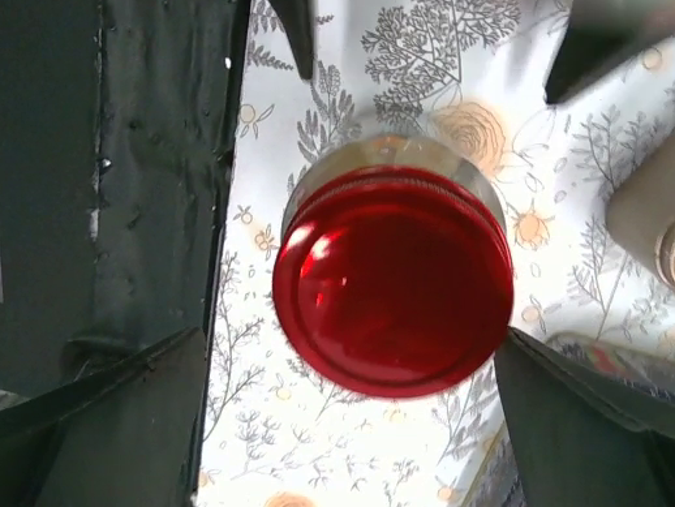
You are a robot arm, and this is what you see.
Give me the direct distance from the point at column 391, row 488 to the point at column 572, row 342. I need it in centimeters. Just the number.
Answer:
14.8
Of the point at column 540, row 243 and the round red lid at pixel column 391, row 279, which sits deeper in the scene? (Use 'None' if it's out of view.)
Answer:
point at column 540, row 243
